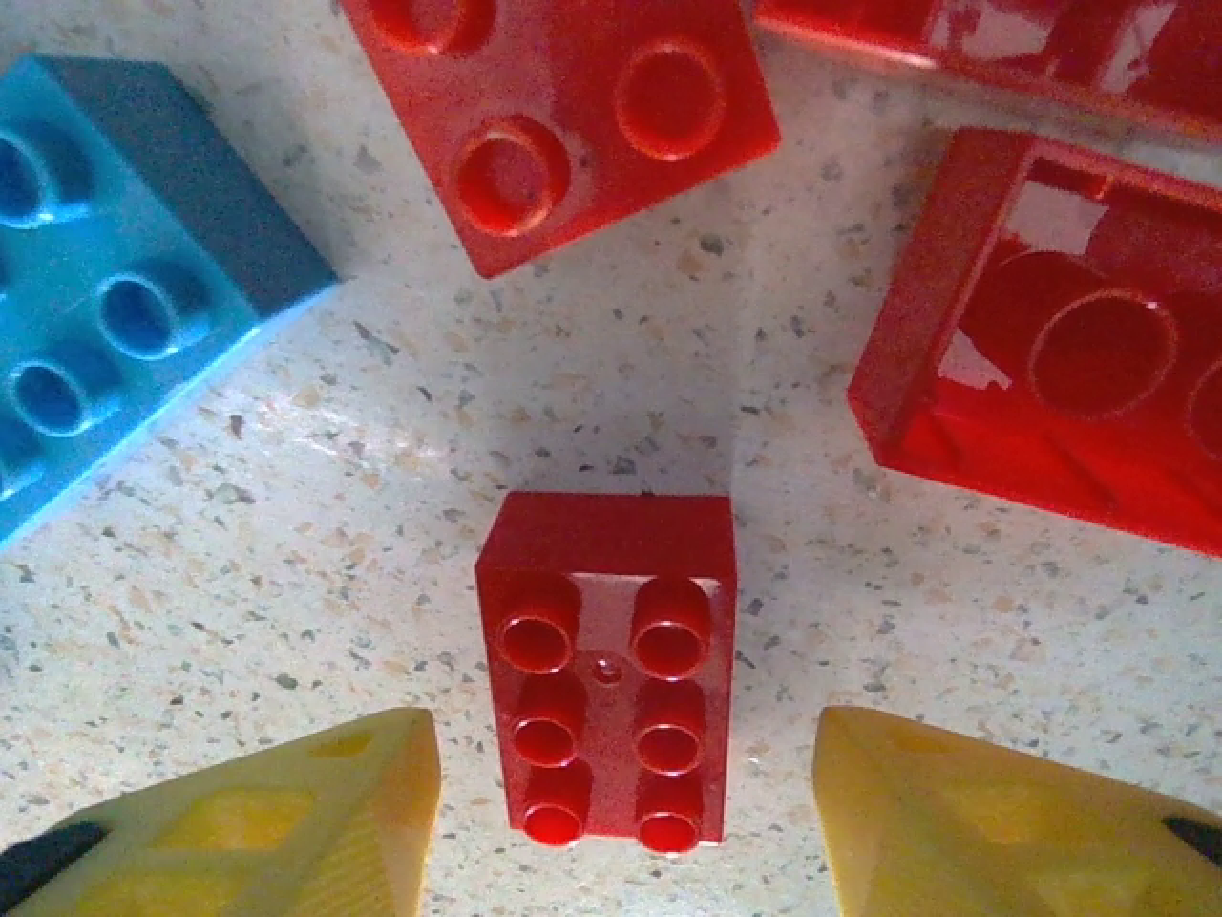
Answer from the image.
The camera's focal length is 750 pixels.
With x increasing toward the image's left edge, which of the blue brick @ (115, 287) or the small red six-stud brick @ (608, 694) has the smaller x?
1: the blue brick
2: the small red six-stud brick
2: the small red six-stud brick

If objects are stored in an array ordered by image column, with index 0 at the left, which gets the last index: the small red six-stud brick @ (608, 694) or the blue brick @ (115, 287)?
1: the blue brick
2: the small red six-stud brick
2: the small red six-stud brick

